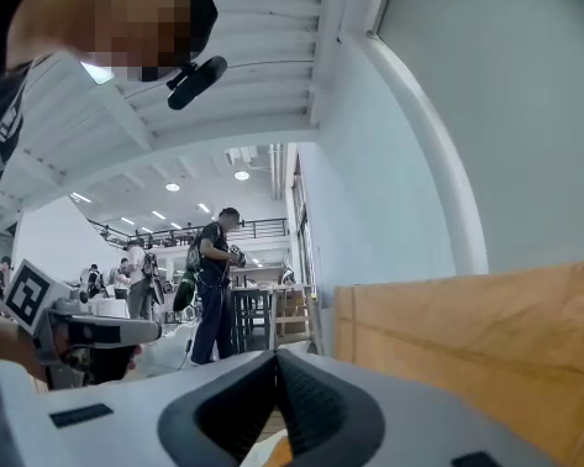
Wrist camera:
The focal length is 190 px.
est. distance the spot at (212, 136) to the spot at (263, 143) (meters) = 0.58
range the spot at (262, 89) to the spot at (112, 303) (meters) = 3.81
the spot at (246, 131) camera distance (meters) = 1.92
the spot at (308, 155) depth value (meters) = 2.76
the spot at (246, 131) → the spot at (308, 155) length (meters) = 1.12
